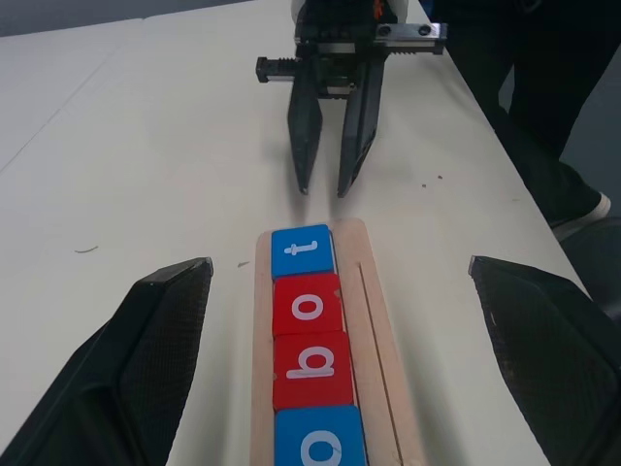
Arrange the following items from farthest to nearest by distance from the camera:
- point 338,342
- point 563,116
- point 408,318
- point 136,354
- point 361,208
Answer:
point 563,116 > point 361,208 > point 408,318 > point 338,342 > point 136,354

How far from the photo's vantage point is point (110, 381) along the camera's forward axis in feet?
0.19

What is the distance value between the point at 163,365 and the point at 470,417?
0.12m

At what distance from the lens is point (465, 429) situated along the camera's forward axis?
0.466 feet

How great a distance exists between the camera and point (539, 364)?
0.07 metres

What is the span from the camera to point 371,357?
14.2 centimetres

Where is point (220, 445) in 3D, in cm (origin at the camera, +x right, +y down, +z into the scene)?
(-3.5, 8.2, 14.8)

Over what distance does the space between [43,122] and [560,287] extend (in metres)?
0.45

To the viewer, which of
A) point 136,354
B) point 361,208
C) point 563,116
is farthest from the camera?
point 563,116

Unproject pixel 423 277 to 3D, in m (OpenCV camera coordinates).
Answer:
(0.056, 0.021, 0.190)

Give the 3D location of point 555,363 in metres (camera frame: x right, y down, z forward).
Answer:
(0.045, 0.024, 0.069)

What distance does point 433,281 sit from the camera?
18.9 cm

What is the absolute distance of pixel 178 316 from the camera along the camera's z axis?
0.08 metres

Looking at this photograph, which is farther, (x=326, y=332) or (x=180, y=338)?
(x=326, y=332)

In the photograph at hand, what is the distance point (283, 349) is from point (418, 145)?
0.609ft

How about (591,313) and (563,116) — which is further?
(563,116)

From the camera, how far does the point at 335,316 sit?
0.472 ft

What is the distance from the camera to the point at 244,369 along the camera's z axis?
167mm

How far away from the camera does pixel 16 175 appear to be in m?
0.31

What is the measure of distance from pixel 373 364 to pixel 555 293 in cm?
8.1

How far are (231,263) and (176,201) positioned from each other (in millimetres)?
76

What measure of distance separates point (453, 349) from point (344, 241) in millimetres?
68

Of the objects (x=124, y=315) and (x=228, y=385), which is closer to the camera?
(x=124, y=315)
